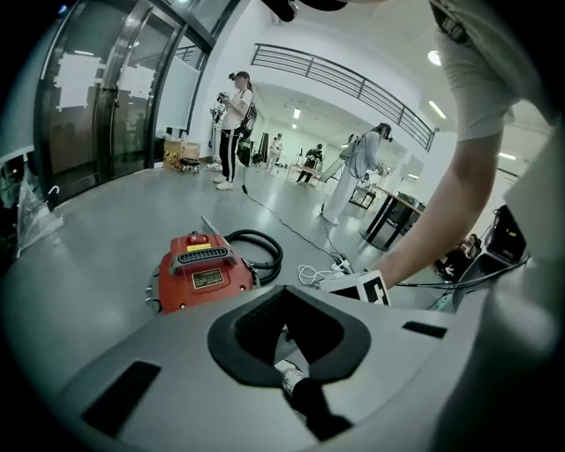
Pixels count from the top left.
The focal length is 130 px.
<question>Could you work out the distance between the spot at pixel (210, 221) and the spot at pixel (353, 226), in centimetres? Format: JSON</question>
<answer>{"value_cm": 221}</answer>
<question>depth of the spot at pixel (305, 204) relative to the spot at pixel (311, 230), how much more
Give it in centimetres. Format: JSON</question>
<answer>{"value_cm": 81}</answer>
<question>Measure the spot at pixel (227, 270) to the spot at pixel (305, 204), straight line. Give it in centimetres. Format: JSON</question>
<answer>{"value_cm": 220}</answer>
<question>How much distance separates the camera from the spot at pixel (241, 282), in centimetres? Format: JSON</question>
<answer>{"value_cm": 27}</answer>
